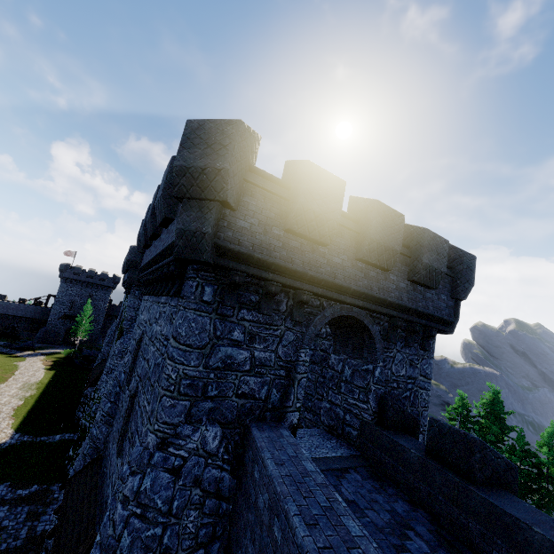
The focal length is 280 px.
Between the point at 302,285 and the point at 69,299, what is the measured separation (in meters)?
72.4

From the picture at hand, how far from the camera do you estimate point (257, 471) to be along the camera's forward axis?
5.50 m

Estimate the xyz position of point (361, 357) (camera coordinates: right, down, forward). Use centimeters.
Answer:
(294, 278, 983)

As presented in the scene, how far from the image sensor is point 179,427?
6.16 m

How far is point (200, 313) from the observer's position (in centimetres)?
653

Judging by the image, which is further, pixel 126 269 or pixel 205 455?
pixel 126 269

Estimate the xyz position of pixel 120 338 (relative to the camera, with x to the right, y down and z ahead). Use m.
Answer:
(-12.68, 4.98, 23.05)

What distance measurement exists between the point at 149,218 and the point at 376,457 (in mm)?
10735

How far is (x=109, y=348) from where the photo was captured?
29.2 metres

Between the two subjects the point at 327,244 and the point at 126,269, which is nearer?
the point at 327,244

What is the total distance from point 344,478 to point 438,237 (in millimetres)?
7965

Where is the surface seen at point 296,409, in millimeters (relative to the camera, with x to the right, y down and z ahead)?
(506, 3483, 7459)

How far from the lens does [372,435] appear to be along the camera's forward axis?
8.56m

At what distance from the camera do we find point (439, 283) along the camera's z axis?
32.7ft

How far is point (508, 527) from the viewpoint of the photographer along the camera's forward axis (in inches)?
193

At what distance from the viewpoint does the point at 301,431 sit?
992cm

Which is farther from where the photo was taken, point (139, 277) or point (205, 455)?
point (139, 277)

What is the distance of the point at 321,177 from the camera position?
23.7 ft

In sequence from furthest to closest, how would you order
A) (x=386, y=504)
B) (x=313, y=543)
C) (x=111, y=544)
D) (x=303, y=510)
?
(x=386, y=504) → (x=111, y=544) → (x=303, y=510) → (x=313, y=543)

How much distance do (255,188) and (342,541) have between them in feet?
21.2

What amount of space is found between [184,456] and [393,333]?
7.26 meters

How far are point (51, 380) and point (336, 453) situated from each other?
143 ft

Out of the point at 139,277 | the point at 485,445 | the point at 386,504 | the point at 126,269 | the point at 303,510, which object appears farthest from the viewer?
the point at 126,269
